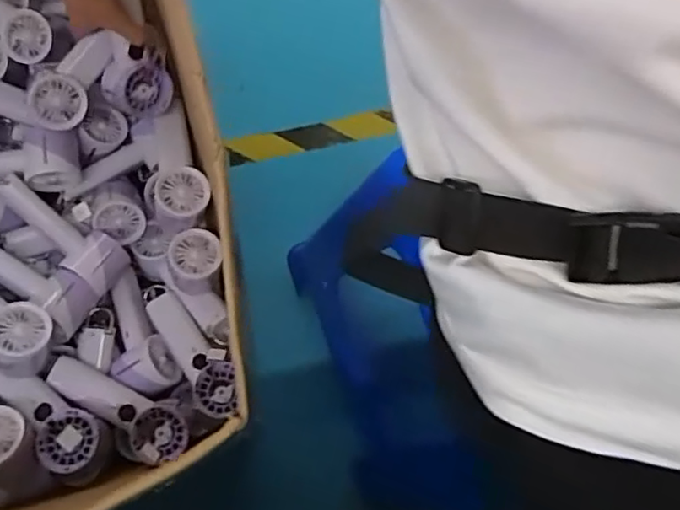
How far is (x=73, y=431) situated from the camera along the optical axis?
643mm

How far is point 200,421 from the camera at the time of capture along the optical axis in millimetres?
729

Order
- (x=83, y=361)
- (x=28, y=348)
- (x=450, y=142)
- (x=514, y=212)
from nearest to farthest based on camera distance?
(x=514, y=212) < (x=450, y=142) < (x=28, y=348) < (x=83, y=361)

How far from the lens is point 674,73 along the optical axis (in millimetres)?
189

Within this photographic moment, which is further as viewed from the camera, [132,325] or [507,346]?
[132,325]

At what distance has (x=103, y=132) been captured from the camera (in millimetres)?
752

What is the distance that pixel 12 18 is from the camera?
689 mm

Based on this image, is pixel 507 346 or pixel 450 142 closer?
pixel 507 346

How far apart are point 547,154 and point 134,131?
0.639 meters

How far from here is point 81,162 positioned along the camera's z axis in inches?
28.83

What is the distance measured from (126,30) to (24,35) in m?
0.177

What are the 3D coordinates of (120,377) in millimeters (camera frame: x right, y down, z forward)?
(-256, 141, 706)

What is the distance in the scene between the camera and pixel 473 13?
24.8 cm

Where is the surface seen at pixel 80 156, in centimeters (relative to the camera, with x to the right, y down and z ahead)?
(-32.1, -12.2, 73.0)

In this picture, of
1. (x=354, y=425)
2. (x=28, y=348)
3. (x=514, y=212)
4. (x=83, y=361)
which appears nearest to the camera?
(x=514, y=212)

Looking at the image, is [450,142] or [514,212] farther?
[450,142]

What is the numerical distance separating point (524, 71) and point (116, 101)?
563 mm

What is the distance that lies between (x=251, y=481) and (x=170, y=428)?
0.186 m

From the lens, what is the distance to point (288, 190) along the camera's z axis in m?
0.904

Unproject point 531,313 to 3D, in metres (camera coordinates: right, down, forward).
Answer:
(0.073, 0.022, 0.248)

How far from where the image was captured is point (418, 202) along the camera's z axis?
0.951 feet

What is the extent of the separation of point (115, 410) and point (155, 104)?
1.160 feet

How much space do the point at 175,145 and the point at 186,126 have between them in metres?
0.034
